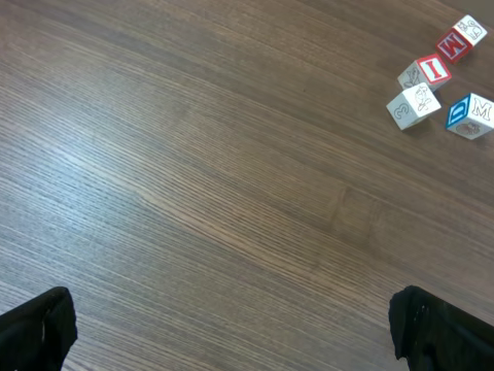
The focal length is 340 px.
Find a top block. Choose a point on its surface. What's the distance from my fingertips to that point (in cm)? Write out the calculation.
Where the fingertips would meet: at (235, 305), depth ≈ 9.5 cm
Top block: at (467, 32), depth ≈ 35.0 cm
Ahead = object depth - fingertip depth = 35.0 - 9.5 = 25.5 cm
Right of the fingertips ≈ 24.3 cm
Down from the fingertips ≈ -19.7 cm
Total distance = sqrt(ahead^2 + right^2 + down^2) = sqrt(25.5^2 + 24.3^2 + (-19.7)^2) = 40.4 cm
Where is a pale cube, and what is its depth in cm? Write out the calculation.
Pixel: (415, 103)
Opposite edges: (403, 90), (422, 120)
Size in pixels = sqrt((422 - 403)^2 + (120 - 90)^2) = 36 px
Real size ≈ 3.3 cm
Depth = focal length * real size / size in pixels = 340 * 3.3 / 36 = 31.2 cm
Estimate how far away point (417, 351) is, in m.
0.087
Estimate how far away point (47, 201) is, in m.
0.261
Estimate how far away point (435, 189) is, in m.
0.323
